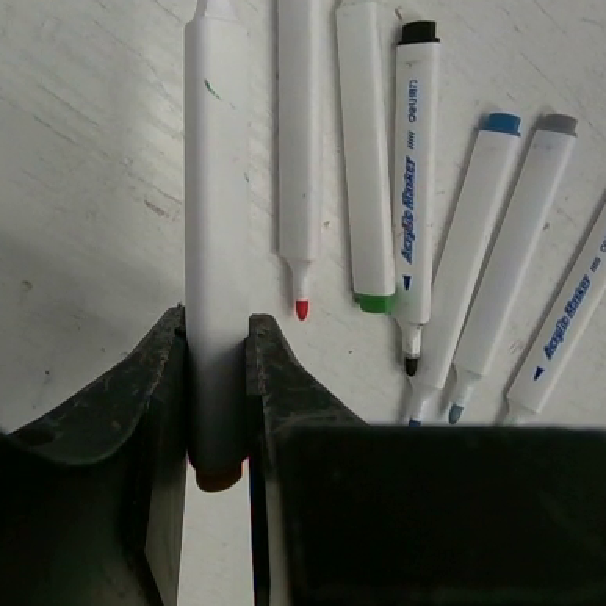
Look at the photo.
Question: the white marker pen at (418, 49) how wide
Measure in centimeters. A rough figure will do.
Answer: It measures about 1 cm.

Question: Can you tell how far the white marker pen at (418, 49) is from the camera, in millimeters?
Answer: The white marker pen at (418, 49) sits about 181 mm away.

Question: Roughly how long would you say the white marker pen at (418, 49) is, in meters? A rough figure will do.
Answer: close to 0.11 m

